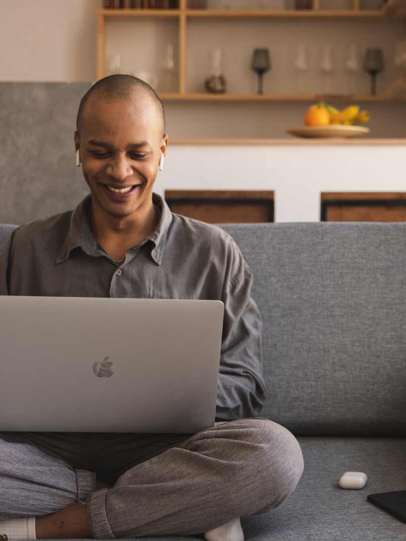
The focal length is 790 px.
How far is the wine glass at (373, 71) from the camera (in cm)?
483.2
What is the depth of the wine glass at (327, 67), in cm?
498.4
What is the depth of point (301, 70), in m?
5.074
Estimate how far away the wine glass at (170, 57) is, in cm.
498.4
